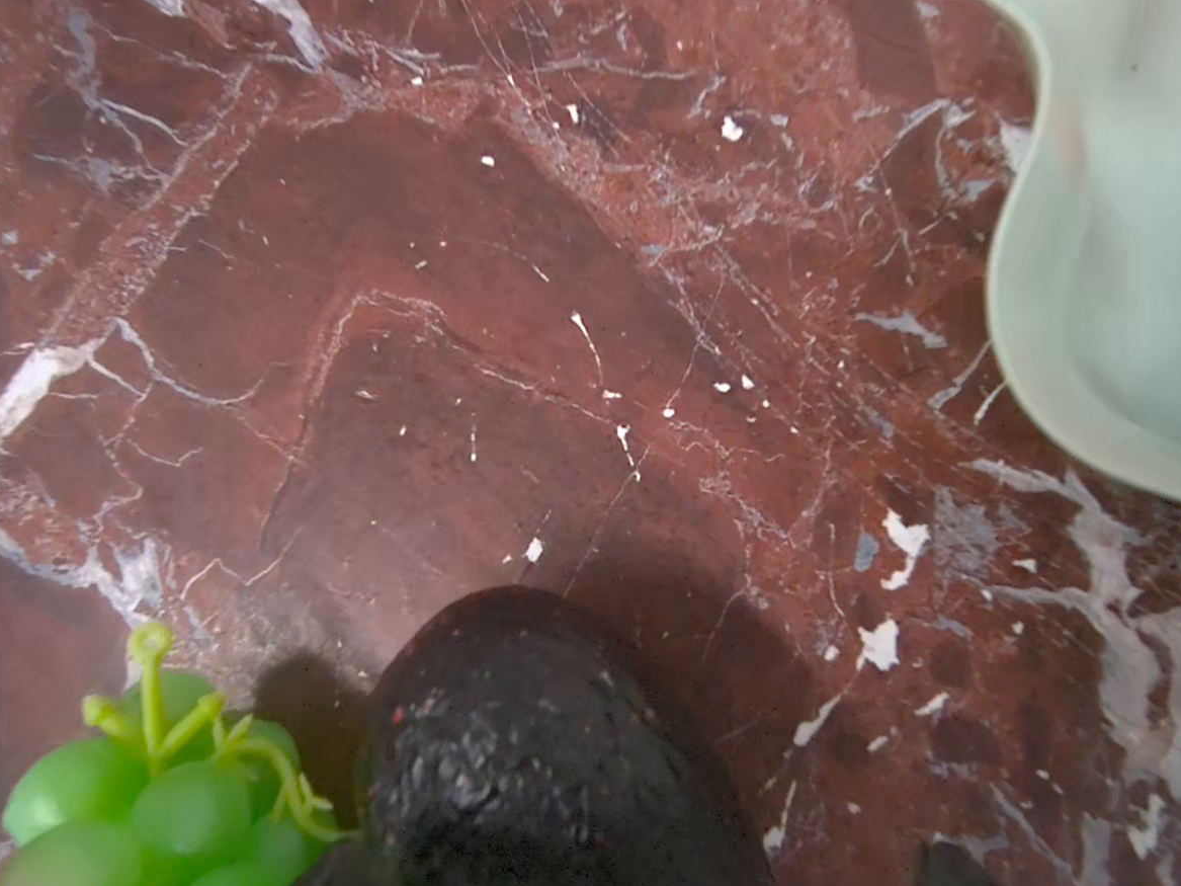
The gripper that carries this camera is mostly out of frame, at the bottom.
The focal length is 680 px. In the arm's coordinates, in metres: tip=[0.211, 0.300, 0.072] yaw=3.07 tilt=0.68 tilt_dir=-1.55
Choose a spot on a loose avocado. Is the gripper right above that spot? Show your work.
Loose avocado: at (570, 817)
Where the gripper would land: (630, 846)
Gap right in the picture ≈ -0.008 m
Gap up in the picture ≈ 0.004 m
Picture right, in the arm's axes = (cos(yaw), sin(yaw)) = (cos(3.07), sin(3.07)) = (-0.997, 0.072)
Picture up, in the arm's axes = (-sin(yaw), cos(yaw)) = (-0.072, -0.997)
Move = gap right × picture right + gap up × picture up = -0.008 × (-0.997, 0.072) + 0.004 × (-0.072, -0.997) = (0.008, -0.005) m
Goal = tip + move = (0.211, 0.300) + (0.008, -0.005) = (0.219, 0.295) m
Length of the move = √(0.008² + (-0.005)²) = 0.009 m
Lined up (within 0.02 m)? 0.009 < 0.02, so yes
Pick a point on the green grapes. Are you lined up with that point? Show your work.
Green grapes: at (106, 878)
Where the gripper would land: (630, 846)
Gap right in the picture ≈ -0.077 m
Gap up in the picture ≈ -0.003 m
Picture right, in the arm's axes = (cos(yaw), sin(yaw)) = (cos(3.07), sin(3.07)) = (-0.997, 0.072)
Picture up, in the arm's axes = (-sin(yaw), cos(yaw)) = (-0.072, -0.997)
Move = gap right × picture right + gap up × picture up = -0.077 × (-0.997, 0.072) + (-0.003) × (-0.072, -0.997) = (0.077, -0.003) m
Goal = tip + move = (0.211, 0.300) + (0.077, -0.003) = (0.288, 0.297) m
Length of the move = √(0.077² + (-0.003)²) = 0.077 m
Lined up (within 0.02 m)? 0.077 ≥ 0.02, so no
